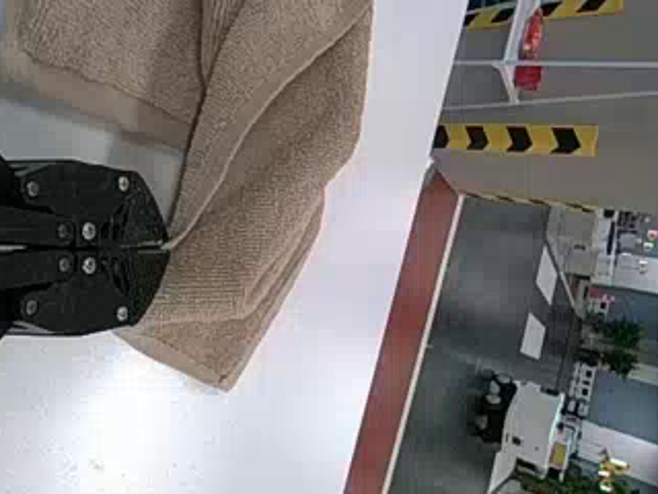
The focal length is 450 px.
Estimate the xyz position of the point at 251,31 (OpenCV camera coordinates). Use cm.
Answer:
(-4.2, -11.6, 23.8)

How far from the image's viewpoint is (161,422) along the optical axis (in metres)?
0.242

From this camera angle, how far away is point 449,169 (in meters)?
2.502

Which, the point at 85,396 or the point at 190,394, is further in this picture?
the point at 190,394

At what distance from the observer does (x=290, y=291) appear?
319 mm

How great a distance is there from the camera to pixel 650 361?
1184.9cm

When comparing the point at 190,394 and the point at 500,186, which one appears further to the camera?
the point at 500,186

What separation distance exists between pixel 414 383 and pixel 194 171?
2.881 m

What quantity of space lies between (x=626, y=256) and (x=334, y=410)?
14466 mm

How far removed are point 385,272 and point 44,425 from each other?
0.308 m

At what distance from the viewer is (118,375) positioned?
0.216 m

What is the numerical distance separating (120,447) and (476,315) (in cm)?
392.4

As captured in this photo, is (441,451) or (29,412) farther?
(441,451)

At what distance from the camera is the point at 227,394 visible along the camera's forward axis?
282 mm

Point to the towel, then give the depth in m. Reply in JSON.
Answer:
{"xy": [256, 206], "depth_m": 0.258}

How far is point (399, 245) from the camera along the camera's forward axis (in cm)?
45.4

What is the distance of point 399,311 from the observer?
2.521m

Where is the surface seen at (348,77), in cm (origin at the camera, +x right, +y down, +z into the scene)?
(1.3, -11.5, 30.1)
